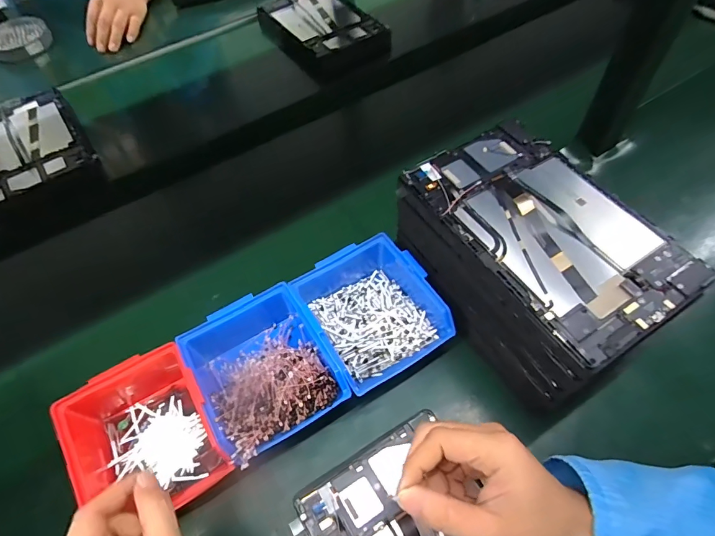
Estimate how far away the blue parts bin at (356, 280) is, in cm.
43.2
